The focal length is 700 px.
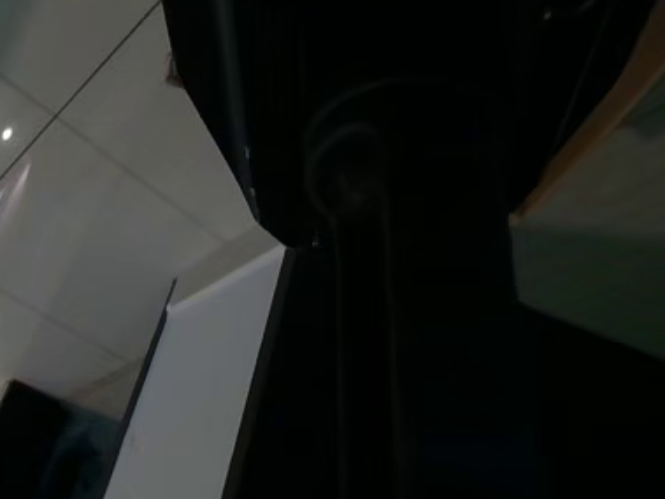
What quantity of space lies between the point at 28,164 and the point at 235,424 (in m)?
0.602

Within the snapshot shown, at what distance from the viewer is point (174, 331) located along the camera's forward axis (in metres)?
1.240

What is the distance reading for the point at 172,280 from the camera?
1377mm

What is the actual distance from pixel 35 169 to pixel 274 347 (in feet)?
1.828

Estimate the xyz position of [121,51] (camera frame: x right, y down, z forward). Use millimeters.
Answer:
(-295, -273, 997)

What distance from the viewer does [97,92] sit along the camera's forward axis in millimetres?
1056

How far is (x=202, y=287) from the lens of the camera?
4.064 ft

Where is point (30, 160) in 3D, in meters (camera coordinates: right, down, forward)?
(-0.512, -0.148, 1.182)

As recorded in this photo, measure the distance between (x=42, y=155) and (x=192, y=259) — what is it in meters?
0.315

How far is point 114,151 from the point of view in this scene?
1.141 meters

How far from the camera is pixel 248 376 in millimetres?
978

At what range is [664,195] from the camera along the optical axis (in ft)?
3.428

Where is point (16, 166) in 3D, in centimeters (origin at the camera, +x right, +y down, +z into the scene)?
(-54.4, -14.1, 119.8)

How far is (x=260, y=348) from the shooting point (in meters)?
0.987

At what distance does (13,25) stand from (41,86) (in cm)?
10.0

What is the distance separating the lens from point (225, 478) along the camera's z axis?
0.880 meters

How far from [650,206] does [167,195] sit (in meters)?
0.770
